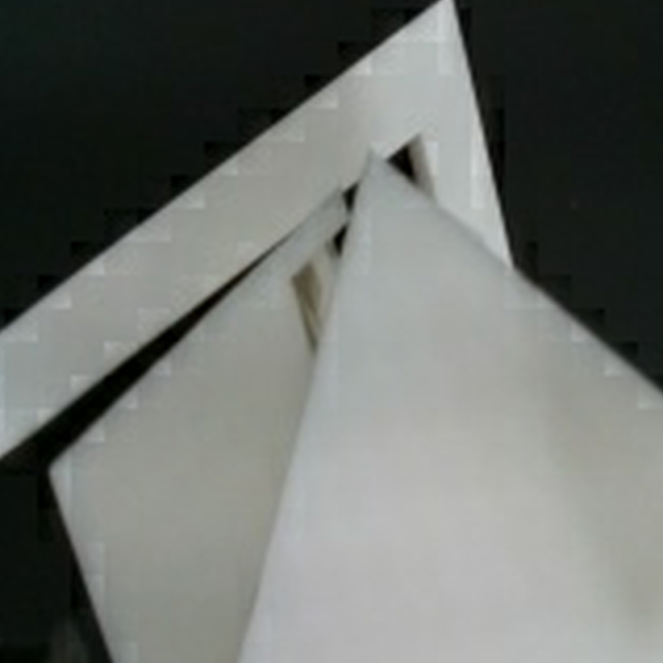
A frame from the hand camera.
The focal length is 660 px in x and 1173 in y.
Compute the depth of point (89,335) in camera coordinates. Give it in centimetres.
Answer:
22.2 centimetres from the camera.
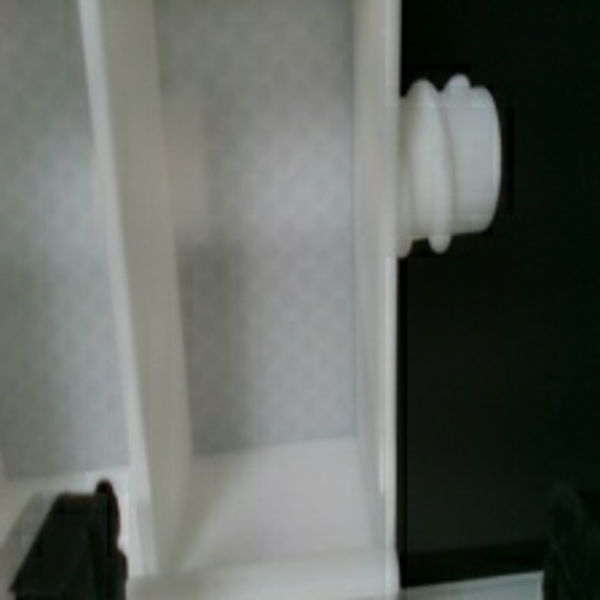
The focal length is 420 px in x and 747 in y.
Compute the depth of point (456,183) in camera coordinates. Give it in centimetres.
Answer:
10.1 centimetres from the camera.
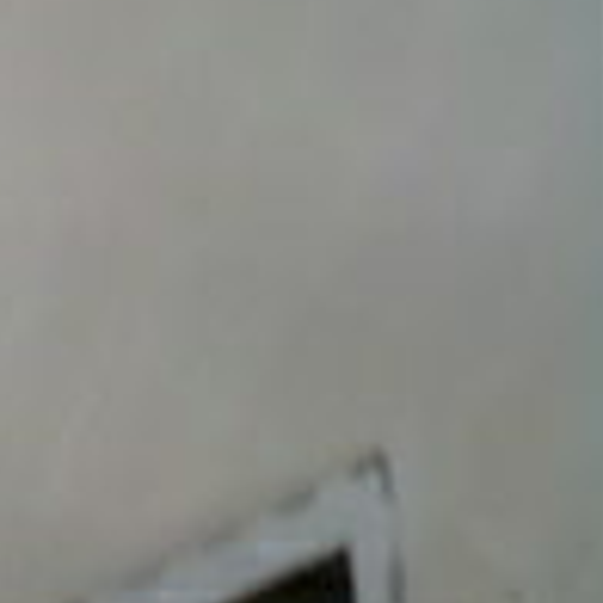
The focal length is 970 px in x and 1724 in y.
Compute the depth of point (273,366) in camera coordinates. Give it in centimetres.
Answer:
5.8 centimetres from the camera.
